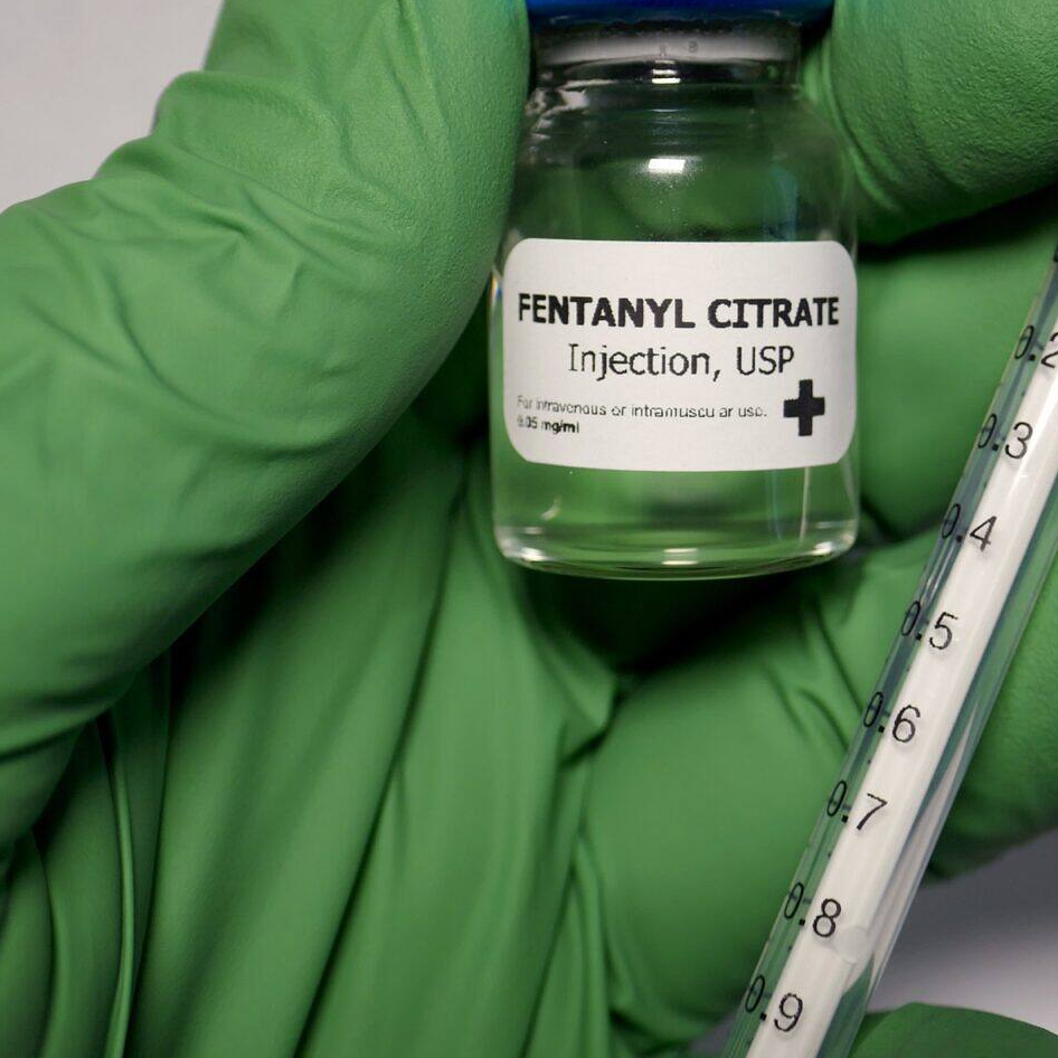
The vial neck sits 5.5 inches from the camera.
In the real world, the longest dimension of the vial neck is about 0.6 inches.
The z-distance from the camera to the white label on vial located at column 678, row 352 is 5.3 inches.
